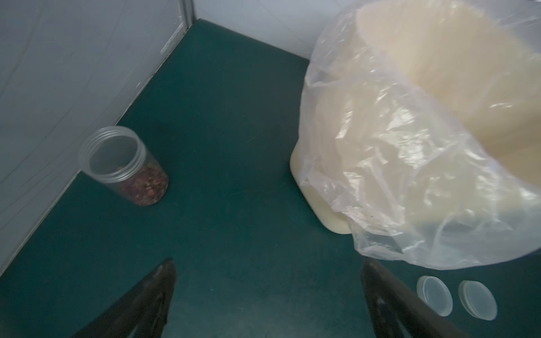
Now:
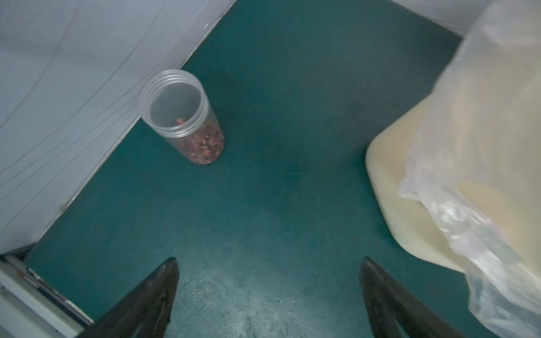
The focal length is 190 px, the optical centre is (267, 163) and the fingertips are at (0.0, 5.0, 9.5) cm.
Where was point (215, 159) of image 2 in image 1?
[161, 197]
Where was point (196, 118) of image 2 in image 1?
[135, 161]
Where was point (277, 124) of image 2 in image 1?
[214, 156]
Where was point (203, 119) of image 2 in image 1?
[142, 161]
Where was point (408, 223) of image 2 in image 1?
[324, 208]
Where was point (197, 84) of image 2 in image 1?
[133, 134]
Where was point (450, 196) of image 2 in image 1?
[324, 176]
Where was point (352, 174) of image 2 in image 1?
[283, 183]
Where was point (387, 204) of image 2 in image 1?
[309, 199]
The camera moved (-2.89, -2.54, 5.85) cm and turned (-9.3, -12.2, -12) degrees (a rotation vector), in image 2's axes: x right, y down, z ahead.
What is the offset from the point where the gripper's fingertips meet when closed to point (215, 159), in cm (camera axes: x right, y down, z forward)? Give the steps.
In image 1: (161, 197)
Lens distortion: small, but non-square pixels can throw off triangulation
Estimated depth ≈ 29.0 cm
Right of the camera = (x - centre x) × depth / focal length = (215 - 267) × 29.0 / 190 = -7.9 cm
Down from the camera = (y - centre y) × depth / focal length = (159 - 163) × 29.0 / 190 = -0.6 cm
Offset = (right, down, depth) - fingertips = (-7.9, -0.6, 29.0) - (0.0, 5.0, 9.5) = (-7.9, -5.6, 19.5) cm
Between the fingers? no
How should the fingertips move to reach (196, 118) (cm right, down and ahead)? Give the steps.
In image 1: (135, 161)
Lens distortion: small
With the camera's turn undone = (135, 161) rotated by (9.3, 12.2, 12) degrees = (191, 111)
Shift in y = 111 - 118 = -7 px, too small to triangulate
Estimated depth ≈ 18.4 cm
Right of the camera ≈ -6.9 cm
Down from the camera ≈ -4.1 cm
Offset = (right, down, depth) - fingertips = (-6.9, -4.1, 18.4) - (0.0, 5.0, 9.5) = (-6.9, -9.1, 8.9) cm
Between the fingers? no
